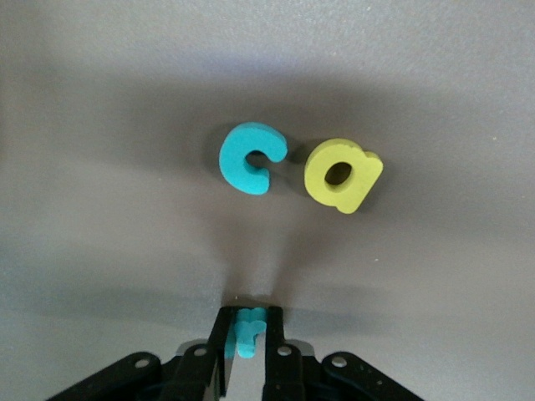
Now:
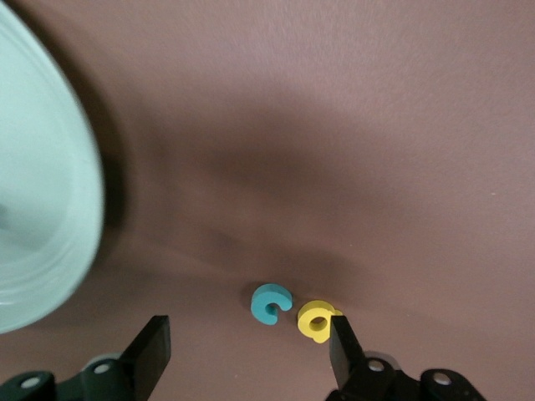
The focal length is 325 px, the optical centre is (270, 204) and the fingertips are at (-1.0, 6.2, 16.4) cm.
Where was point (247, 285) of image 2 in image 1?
[212, 133]
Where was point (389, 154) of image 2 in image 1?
out of view
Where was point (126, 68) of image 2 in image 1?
out of view
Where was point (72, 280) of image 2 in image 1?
out of view
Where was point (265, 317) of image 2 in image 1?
[248, 182]
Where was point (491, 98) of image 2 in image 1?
out of view
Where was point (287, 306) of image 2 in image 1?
[281, 152]
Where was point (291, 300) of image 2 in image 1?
[285, 142]
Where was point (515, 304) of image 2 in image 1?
out of view
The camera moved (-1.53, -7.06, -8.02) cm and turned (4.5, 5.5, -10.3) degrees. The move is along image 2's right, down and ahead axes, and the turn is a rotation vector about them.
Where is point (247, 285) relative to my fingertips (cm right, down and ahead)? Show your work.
Match in image 1: (212, 133)
Lens distortion: small
Without the rotation = (212, 133) rotated by (-4.5, -5.5, 10.3) degrees = (192, 146)
Parallax in y = 146 − 285 = -139 px
Pixels from centre = 146 − 204 = -58 px
Depth = (focal length × move down − pixels from centre × move ahead) / parallax = (325 × (-7.06) − (-58) × (-8.02)) / (-139) = (-2294.5 − 465.16) / (-139) = -2759.66 / (-139) = 19.9 cm
Right of the camera = (x − centre x) × depth / focal length = (247 − 270) × 19.9 / 325 = -1.4 cm
Down from the camera = (y − centre y) × depth / focal length = (285 − 204) × 19.9 / 325 = 5.0 cm
From the fingertips = (right, down, depth) − fingertips = (-1.4, 5.0, 19.9) − (-1.0, 6.2, 16.4) = (-0.4, -1.2, 3.5) cm
If I closed now, would that point be between the fingertips? no
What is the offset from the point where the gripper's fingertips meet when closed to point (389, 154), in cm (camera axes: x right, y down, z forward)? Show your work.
Match in image 1: out of view, so can't triangulate
Estimated depth ≈ 16.7 cm
Right of the camera = (x − centre x) × depth / focal length = (389 − 270) × 16.7 / 325 = 6.1 cm
Down from the camera = (y − centre y) × depth / focal length = (154 − 204) × 16.7 / 325 = -2.6 cm
From the fingertips = (right, down, depth) − fingertips = (6.1, -2.6, 16.7) − (-1.0, 6.2, 16.4) = (7.1, -8.8, 0.3) cm
If I closed now, would that point be between the fingertips? no
